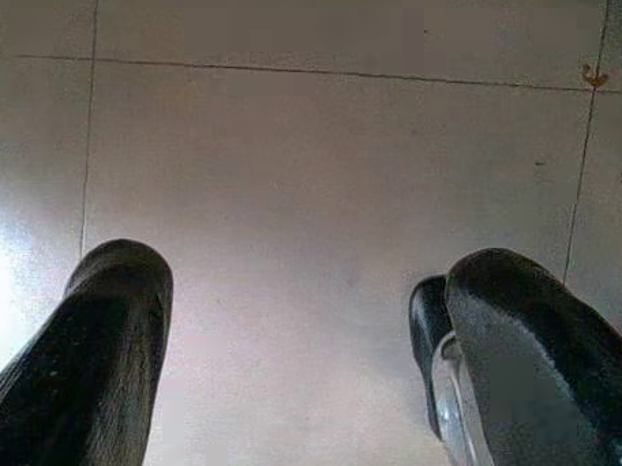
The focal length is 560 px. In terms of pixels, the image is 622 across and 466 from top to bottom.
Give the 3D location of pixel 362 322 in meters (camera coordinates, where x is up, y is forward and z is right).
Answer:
(-0.106, 0.661, 0.060)

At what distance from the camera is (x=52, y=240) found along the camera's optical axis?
27.62 inches

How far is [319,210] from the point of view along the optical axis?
66.1cm

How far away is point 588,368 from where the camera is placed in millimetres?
67

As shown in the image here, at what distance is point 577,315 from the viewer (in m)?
0.076

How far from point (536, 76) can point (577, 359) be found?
0.637 metres

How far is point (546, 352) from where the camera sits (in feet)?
0.234

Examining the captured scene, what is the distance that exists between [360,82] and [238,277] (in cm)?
27.2

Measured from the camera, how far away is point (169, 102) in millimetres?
679

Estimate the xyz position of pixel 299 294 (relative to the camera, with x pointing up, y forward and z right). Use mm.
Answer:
(-75, 667, -14)

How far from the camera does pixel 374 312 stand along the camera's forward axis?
65.9 centimetres

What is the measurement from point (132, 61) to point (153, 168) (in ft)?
0.439

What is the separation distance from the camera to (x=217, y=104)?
2.207 ft

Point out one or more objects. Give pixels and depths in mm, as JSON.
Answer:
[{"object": "tiled floor", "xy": [287, 194], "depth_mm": 666}]

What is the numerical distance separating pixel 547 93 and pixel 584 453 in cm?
64.3

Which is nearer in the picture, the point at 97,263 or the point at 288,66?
the point at 97,263

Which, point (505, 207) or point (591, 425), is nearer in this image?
point (591, 425)
